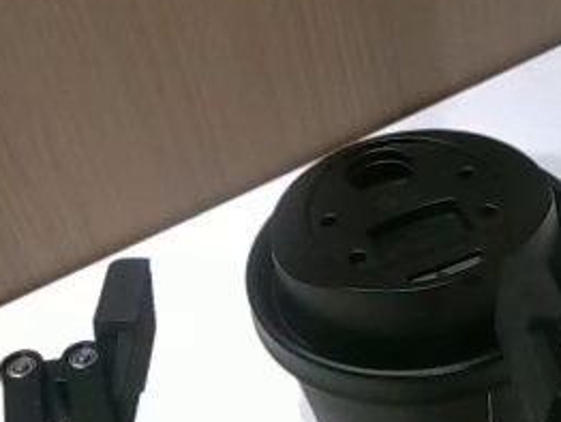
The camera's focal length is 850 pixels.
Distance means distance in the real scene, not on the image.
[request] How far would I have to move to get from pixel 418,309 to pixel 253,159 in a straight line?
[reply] Somewhere around 23.7 cm.
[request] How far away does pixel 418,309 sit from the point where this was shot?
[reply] Pixel 418,309 sits about 19.5 cm away.
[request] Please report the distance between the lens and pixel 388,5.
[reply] Approximately 41.3 cm.
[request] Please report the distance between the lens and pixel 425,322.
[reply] Approximately 19.5 cm.
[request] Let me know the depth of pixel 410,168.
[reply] Somewhere near 23.3 cm.
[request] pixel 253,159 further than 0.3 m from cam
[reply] yes
